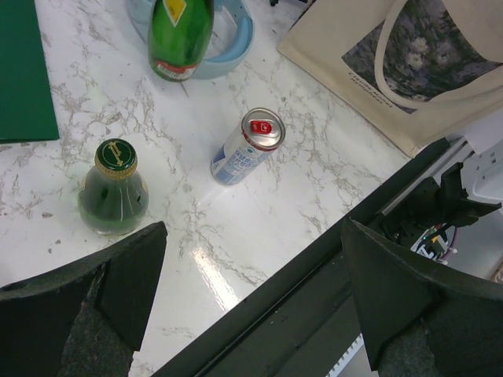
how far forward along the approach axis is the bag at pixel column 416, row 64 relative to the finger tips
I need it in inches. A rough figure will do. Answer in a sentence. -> To be level with the bag at pixel column 416, row 64, the gripper must still advance 14 inches.
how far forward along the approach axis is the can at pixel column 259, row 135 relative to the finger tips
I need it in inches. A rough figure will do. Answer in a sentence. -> To be level with the can at pixel column 259, row 135, the gripper must still advance 7 inches.
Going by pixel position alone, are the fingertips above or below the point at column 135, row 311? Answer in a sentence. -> In the frame, the fingertips are above the point at column 135, row 311.
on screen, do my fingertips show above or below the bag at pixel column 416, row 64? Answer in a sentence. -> The fingertips appear below the bag at pixel column 416, row 64 in the image.
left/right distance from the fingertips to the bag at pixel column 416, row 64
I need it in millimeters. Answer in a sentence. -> Measured left/right from the fingertips, the bag at pixel column 416, row 64 sits 241 millimeters to the right.
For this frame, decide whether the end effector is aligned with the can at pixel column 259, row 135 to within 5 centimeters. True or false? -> false
